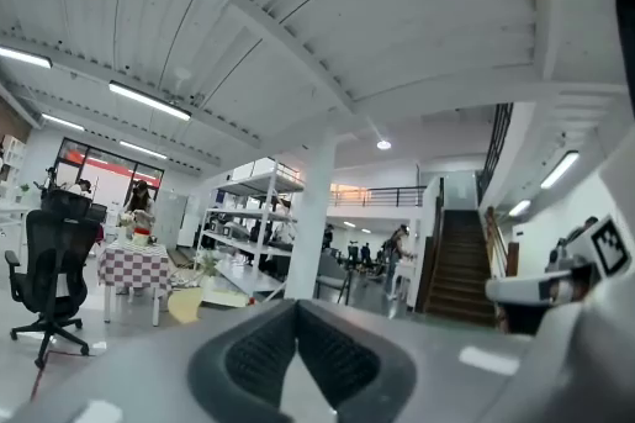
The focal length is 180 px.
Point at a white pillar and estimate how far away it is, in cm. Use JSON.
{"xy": [312, 220], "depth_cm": 205.5}
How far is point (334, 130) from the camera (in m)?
2.219
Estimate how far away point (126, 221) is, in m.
1.452
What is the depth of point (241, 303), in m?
0.950
